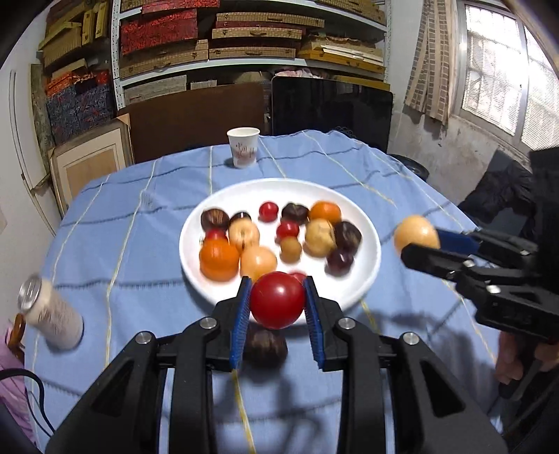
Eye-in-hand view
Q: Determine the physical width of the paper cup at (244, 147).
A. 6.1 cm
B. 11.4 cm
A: A
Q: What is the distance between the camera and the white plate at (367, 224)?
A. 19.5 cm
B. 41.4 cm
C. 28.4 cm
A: C
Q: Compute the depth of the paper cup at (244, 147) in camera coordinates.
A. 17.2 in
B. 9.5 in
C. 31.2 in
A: A
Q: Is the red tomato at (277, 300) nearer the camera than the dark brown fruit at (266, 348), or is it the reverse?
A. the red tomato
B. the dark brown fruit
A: A
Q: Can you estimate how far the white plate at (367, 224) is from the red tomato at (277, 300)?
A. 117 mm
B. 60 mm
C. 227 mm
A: C
